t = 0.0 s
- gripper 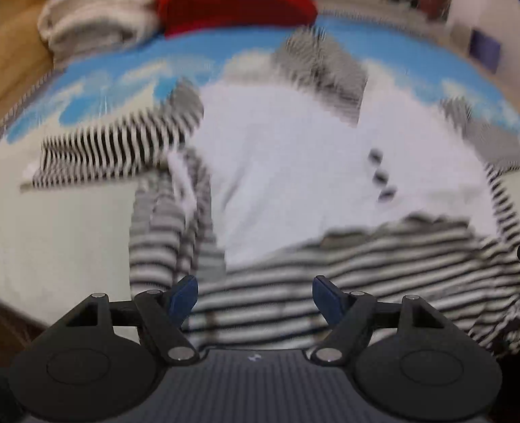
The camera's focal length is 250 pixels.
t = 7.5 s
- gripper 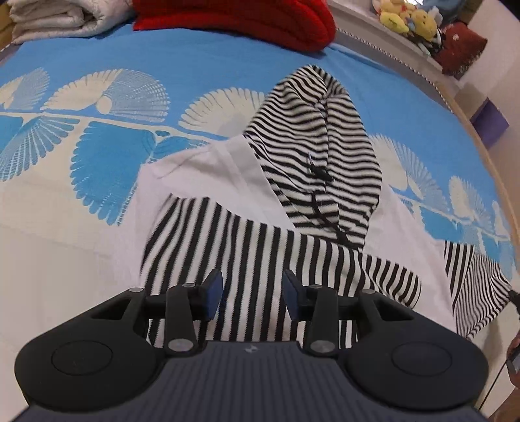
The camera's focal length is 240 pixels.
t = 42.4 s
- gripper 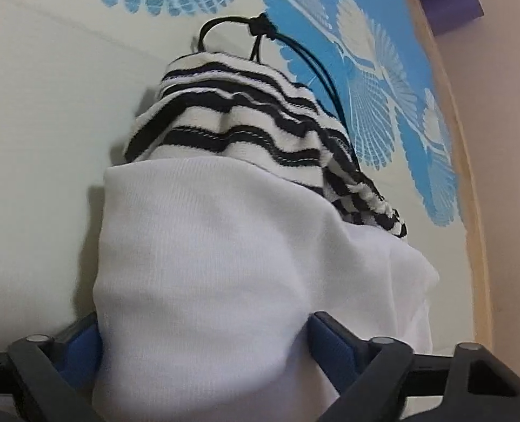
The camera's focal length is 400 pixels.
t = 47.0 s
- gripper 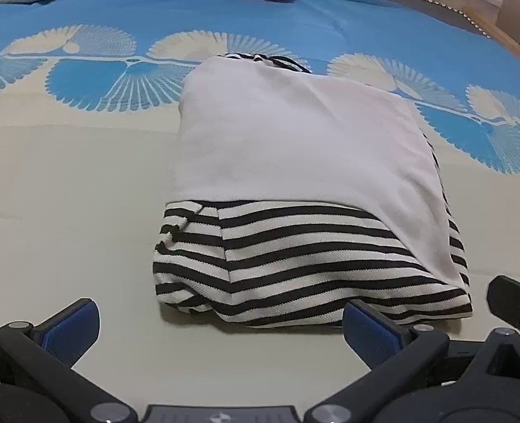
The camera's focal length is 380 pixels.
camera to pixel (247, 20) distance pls Close to 716 mm.
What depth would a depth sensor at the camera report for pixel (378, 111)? Looks like 369 mm.
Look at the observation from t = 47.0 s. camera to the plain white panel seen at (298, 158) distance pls I'd say 300 mm.
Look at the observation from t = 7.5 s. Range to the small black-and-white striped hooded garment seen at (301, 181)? It's about 325 mm away.
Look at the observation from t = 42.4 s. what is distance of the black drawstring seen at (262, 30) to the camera Estimated at 291 mm.
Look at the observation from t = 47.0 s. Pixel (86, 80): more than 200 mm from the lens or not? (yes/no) yes
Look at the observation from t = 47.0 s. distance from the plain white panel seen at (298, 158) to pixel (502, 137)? Estimated: 495 mm.
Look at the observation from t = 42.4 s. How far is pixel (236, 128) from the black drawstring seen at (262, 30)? Looks like 181 mm.
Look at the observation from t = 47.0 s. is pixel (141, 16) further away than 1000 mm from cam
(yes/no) no
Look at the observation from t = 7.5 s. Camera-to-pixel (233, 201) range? Maybe 293 mm.
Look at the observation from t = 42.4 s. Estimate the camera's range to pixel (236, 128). About 148 mm.
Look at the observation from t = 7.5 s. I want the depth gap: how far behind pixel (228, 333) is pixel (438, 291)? My estimate is 85 mm.
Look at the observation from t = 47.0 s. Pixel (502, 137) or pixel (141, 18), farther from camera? Pixel (141, 18) is deeper.
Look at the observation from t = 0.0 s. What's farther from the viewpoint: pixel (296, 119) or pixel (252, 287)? Pixel (296, 119) is more distant.
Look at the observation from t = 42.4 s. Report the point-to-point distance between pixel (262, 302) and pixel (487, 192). My estimate is 1180 mm.
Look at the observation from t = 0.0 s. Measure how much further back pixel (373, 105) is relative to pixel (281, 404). Approximately 354 mm.
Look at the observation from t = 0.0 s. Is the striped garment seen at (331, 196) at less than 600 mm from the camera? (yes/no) yes
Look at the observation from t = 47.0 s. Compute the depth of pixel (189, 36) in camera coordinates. I'd estimate 620 mm.
